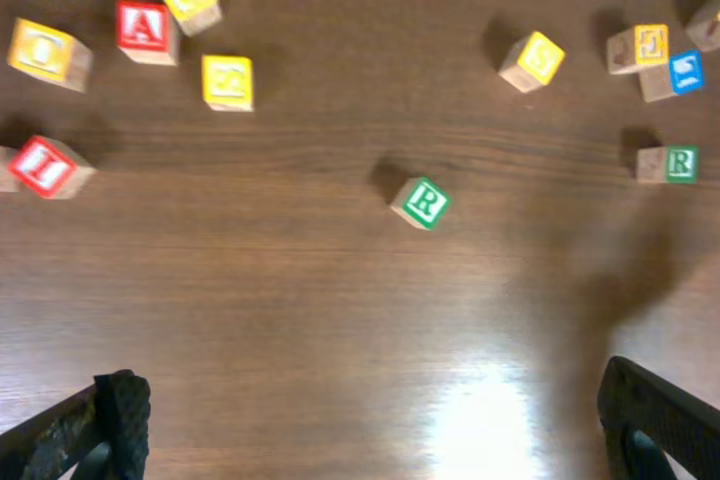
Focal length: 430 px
Input: Turn the image a quarter turn anticlockwise: which of the yellow cube at <228, 71> or the small cube at <47, 166> is then nearer the left-hand edge?
Output: The yellow cube.
Input: With image x growing to the right, if the target is the small cube at <47, 166> and the gripper is at the yellow cube at <228, 71>, is the error (target x minus gripper x) negative or positive?
Output: Negative.
Input: If the yellow cube at <228, 71> and the small cube at <47, 166> were packed in a box in reverse order from how the photo shows them, which side would the yellow cube at <228, 71> be on, right or left?
Output: Left.
